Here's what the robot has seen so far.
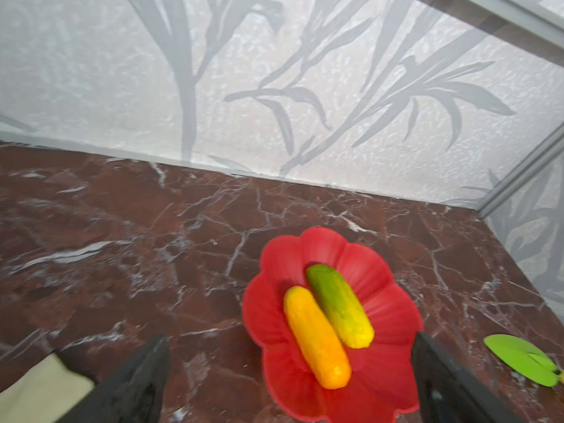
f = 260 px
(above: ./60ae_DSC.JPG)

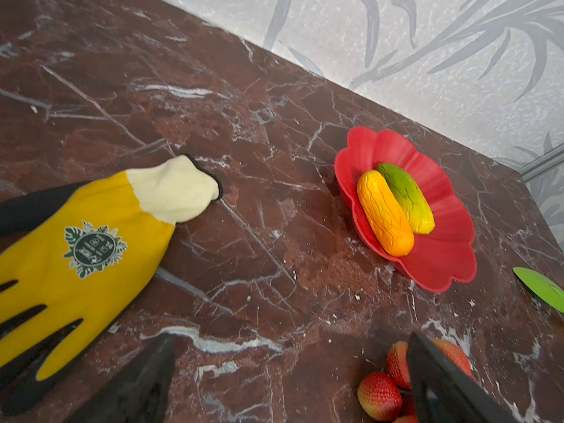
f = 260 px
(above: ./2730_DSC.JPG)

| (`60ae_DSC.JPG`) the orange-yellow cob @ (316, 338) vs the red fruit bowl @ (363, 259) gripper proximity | the orange-yellow cob |
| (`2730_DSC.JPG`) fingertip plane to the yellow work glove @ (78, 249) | 109 mm |
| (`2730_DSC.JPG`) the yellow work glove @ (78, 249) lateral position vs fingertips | left by 164 mm |
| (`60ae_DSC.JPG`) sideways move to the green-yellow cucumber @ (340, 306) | right by 72 mm |
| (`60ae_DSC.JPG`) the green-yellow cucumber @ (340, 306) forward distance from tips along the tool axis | 198 mm |
